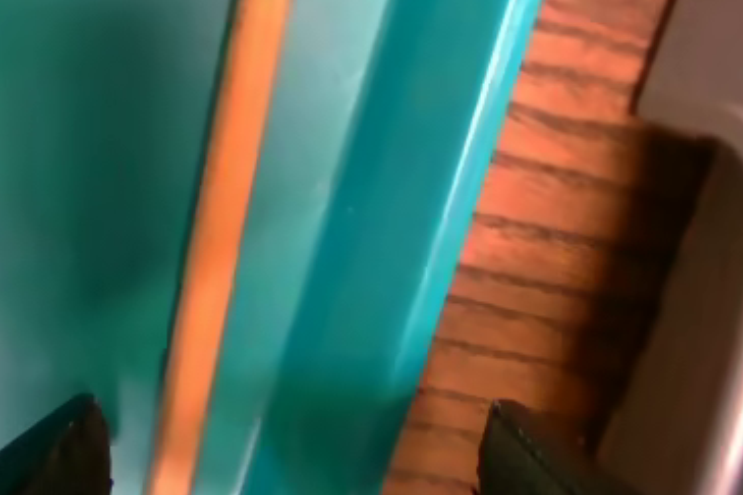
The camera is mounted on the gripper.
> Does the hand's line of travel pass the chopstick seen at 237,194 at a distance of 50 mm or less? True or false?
true
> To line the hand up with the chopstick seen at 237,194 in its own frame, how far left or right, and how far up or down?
The gripper should go 8 mm left and 30 mm up.
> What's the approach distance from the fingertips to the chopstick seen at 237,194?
The chopstick seen at 237,194: 16 mm.
